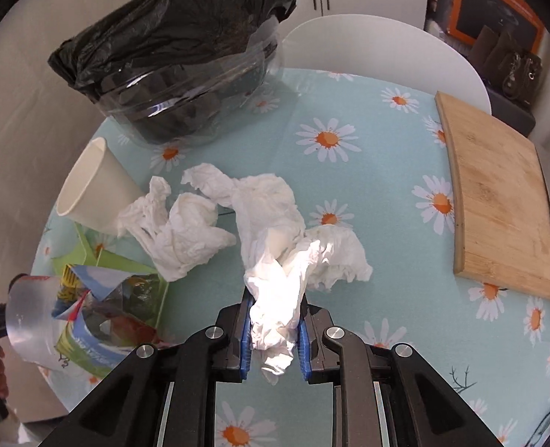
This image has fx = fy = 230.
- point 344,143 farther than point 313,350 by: 14.6 cm
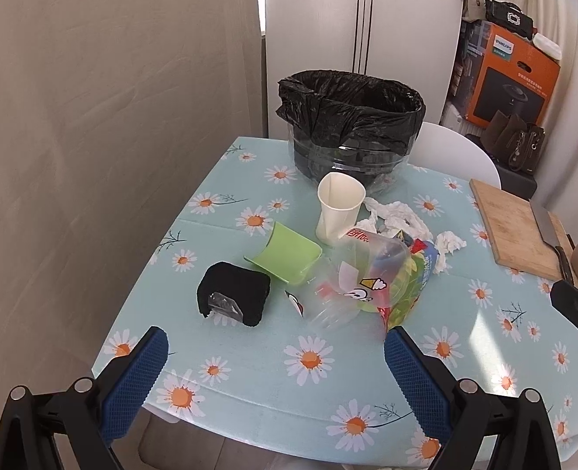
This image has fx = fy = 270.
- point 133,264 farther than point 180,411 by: 37.9 cm
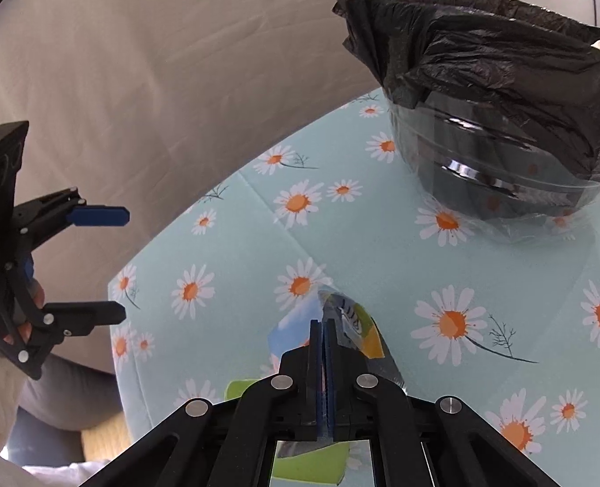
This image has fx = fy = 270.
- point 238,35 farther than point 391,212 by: 16.6 cm
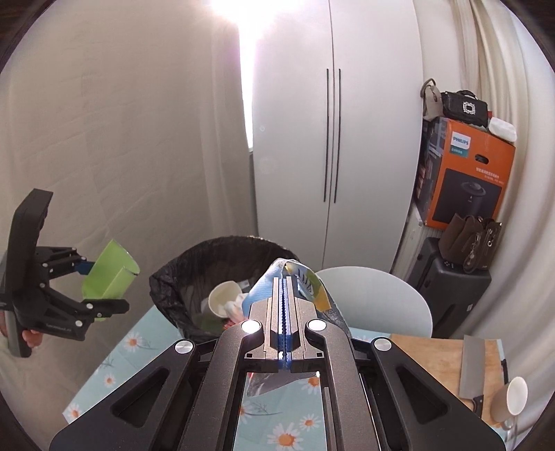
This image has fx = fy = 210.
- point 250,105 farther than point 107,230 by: 62.5 cm
